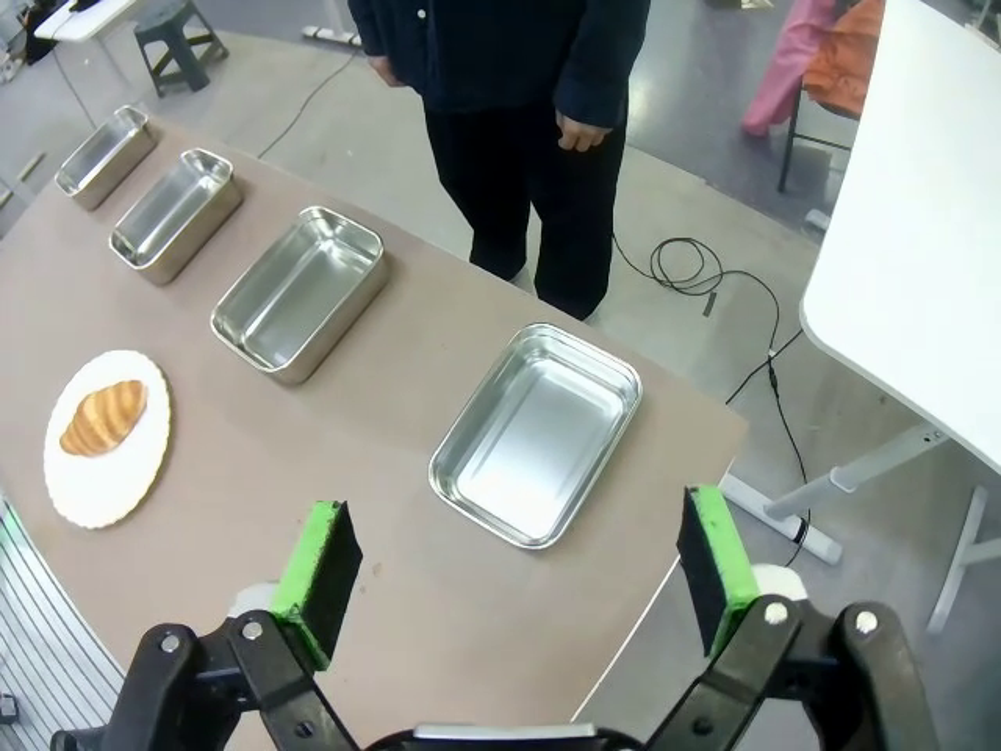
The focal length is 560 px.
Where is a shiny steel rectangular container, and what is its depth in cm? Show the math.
Location: (529, 445)
Opposite edges: (480, 523), (593, 346)
Span in pixels = sqrt((593 - 480)^2 + (523 - 346)^2) = 210 px
Real span: about 18.9 cm
Depth = focal length * real span / span in pixels = 560 * 18.9 / 210 = 50.4 cm
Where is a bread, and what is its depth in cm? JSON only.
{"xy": [110, 413], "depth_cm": 53.3}
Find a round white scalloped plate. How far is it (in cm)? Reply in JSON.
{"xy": [96, 492], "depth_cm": 52.8}
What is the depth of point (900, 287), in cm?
57.6
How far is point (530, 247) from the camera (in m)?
1.693
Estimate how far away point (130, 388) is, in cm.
55.3
